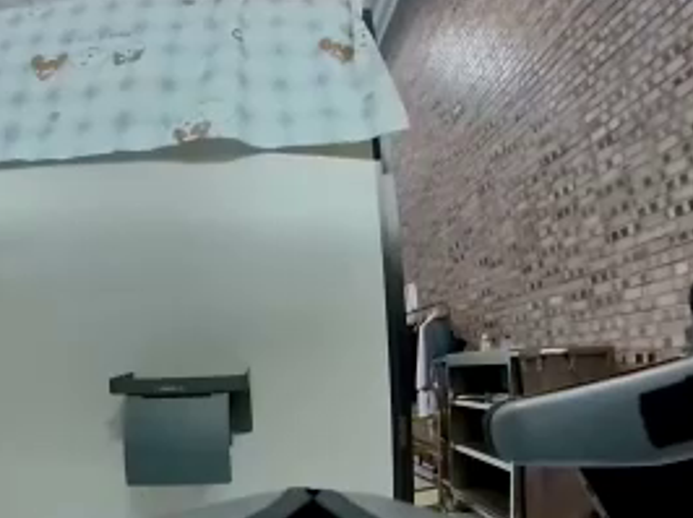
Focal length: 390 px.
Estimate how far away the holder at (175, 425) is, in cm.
47.4
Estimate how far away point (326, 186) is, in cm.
64.9
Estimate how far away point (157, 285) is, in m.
0.588
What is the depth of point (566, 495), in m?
1.729
